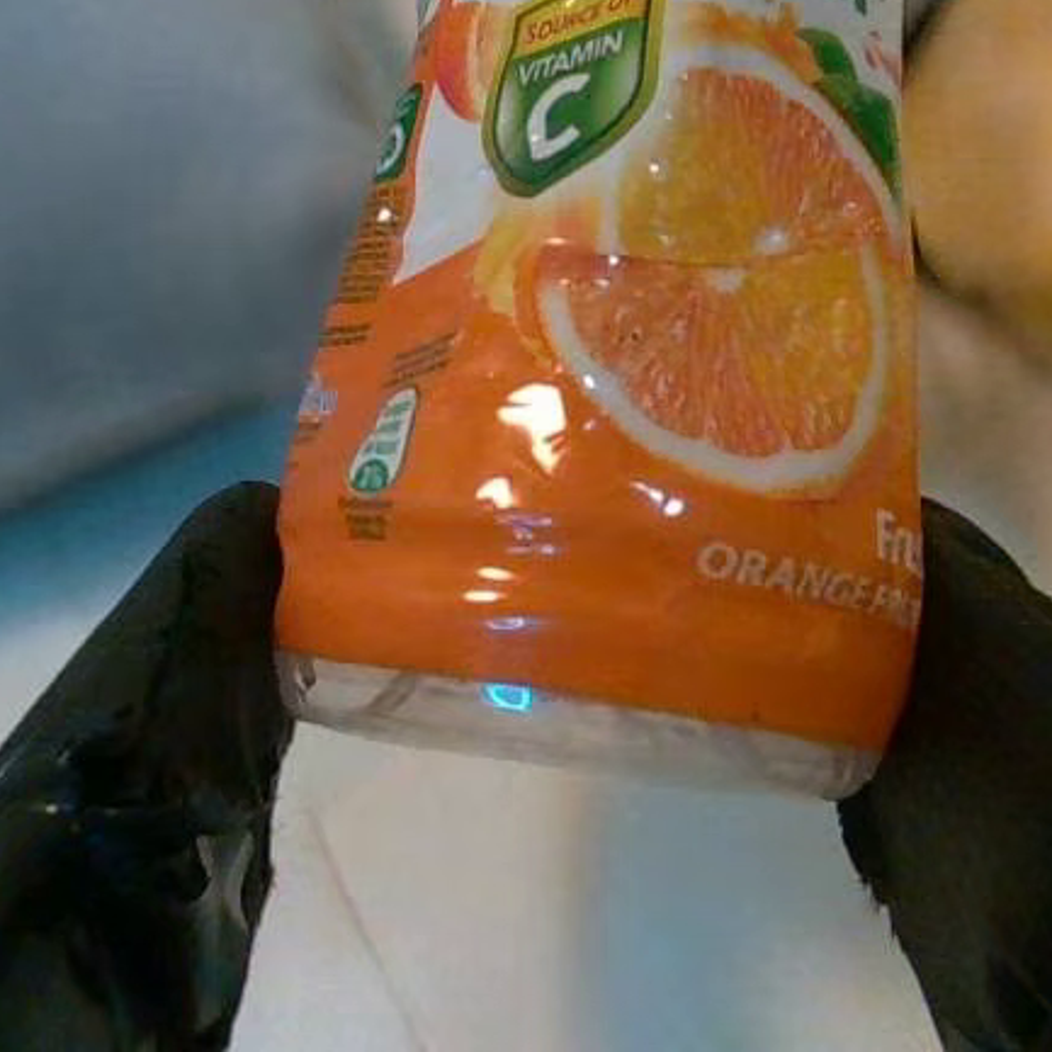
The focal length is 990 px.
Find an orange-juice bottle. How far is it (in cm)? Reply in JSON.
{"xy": [615, 321], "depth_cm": 7.1}
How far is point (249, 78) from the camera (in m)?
0.174
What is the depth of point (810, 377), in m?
0.072
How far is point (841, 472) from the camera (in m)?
0.070
